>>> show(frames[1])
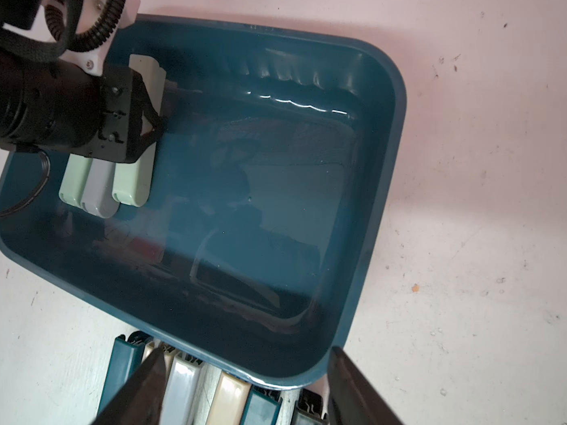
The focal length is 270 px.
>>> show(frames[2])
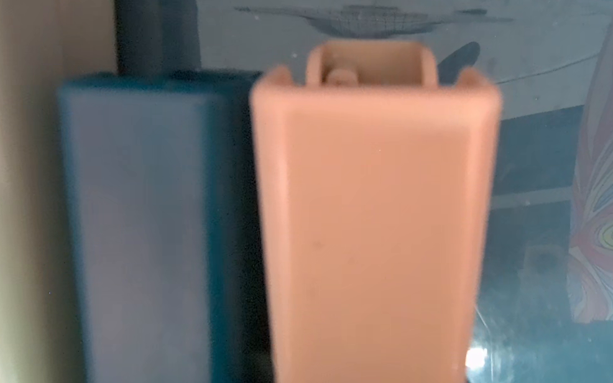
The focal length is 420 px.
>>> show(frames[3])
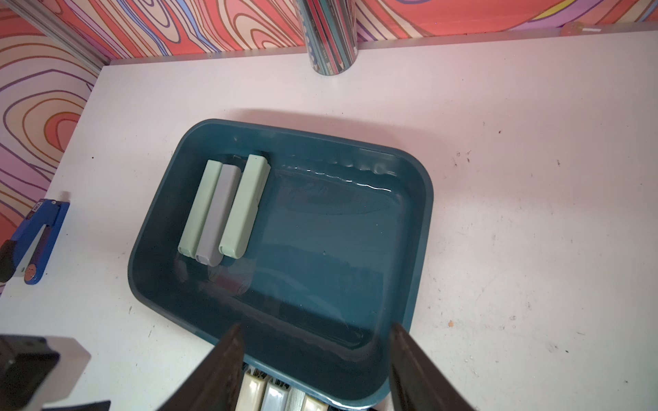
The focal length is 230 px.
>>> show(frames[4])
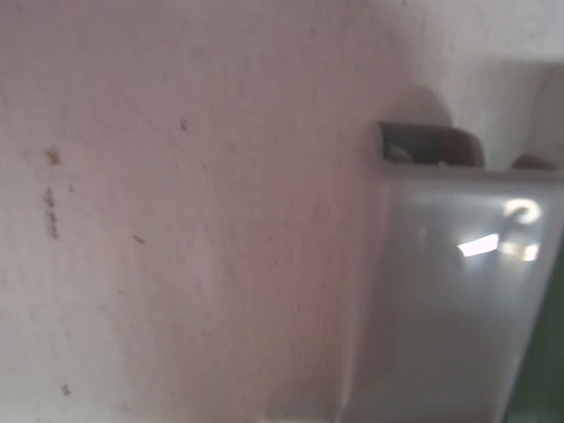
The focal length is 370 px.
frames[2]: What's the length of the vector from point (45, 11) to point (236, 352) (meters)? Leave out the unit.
0.060
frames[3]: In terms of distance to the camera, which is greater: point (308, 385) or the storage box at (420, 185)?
storage box at (420, 185)
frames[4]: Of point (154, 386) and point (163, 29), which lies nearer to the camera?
point (163, 29)
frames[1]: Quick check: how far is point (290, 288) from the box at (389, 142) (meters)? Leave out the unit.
0.145
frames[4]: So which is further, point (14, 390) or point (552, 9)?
point (14, 390)
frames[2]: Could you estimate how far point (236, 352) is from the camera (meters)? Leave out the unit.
0.074
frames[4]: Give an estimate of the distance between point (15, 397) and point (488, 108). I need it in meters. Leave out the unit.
0.126
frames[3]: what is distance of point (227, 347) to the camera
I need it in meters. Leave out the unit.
0.080
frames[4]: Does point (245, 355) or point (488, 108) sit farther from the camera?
point (245, 355)
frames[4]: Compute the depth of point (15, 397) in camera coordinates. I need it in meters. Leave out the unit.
0.102
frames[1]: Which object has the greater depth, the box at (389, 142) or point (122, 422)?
box at (389, 142)
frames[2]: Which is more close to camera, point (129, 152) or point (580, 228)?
point (129, 152)
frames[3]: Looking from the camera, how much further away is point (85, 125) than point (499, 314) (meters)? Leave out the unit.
0.264
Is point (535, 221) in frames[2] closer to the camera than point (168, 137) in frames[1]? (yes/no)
yes
